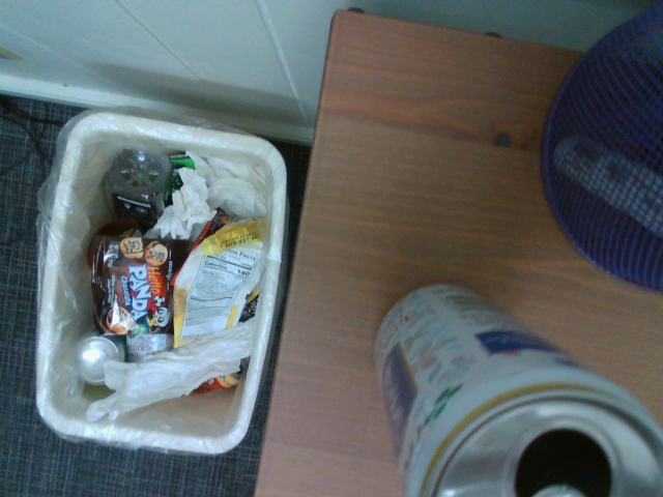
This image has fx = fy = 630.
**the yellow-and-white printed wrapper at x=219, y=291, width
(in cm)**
That'd be about 8.7 centimetres.

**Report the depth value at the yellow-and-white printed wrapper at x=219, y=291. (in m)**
I'd estimate 0.667 metres.

